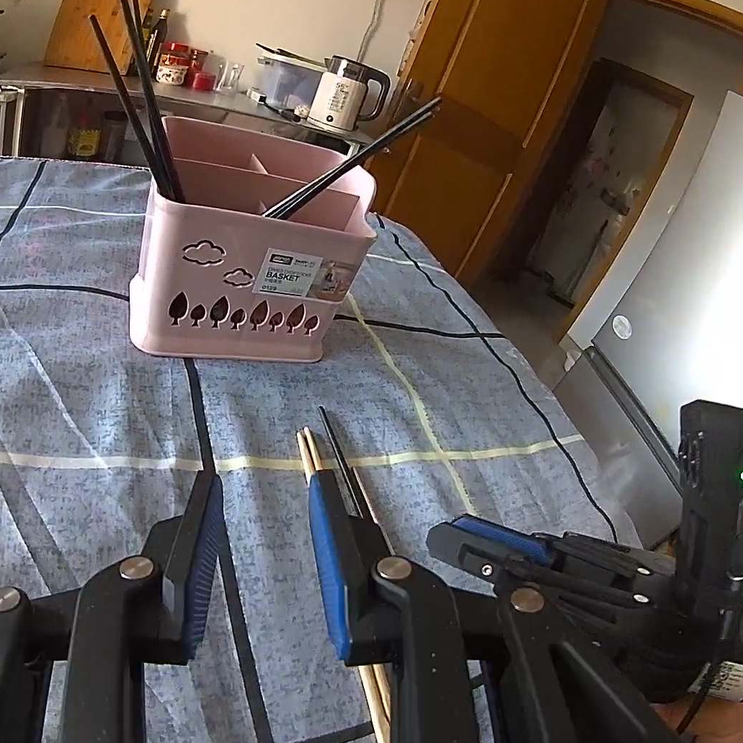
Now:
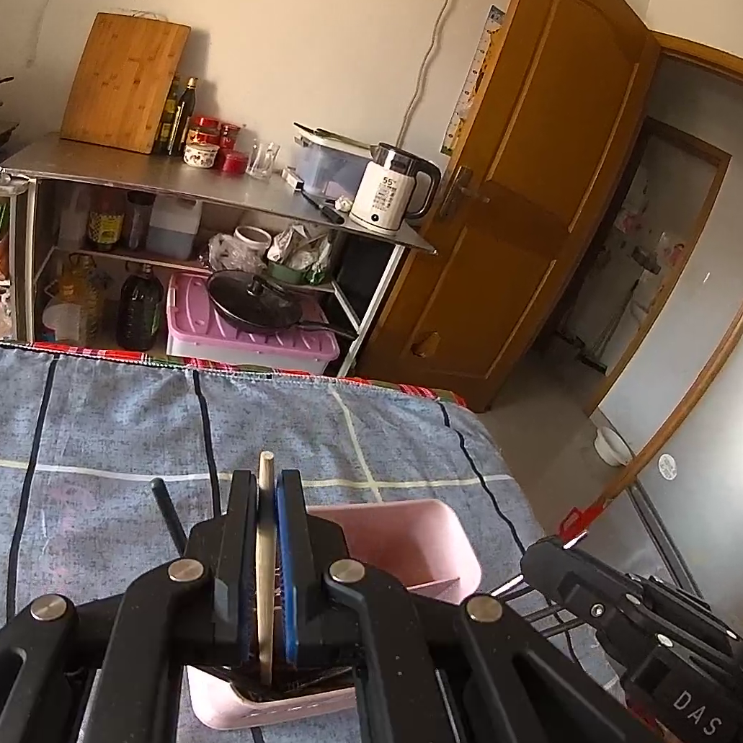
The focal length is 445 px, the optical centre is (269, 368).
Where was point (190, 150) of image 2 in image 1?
[162, 69]
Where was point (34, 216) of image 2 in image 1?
[21, 123]
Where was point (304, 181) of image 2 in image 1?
[266, 96]
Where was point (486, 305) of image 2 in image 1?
[444, 213]
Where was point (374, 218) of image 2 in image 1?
[329, 119]
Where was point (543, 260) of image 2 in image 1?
[498, 173]
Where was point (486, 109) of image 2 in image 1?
[433, 30]
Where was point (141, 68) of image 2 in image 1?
[118, 2]
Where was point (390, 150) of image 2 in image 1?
[343, 60]
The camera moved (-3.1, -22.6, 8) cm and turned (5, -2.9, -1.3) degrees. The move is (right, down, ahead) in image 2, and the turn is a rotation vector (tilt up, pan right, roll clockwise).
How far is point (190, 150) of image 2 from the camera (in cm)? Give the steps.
In image 1: (162, 69)
Lens distortion: too large to triangulate
Estimated depth ≈ 120.4 cm
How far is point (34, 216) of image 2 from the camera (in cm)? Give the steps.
In image 1: (21, 123)
Lens distortion: too large to triangulate
Estimated depth ≈ 95.9 cm
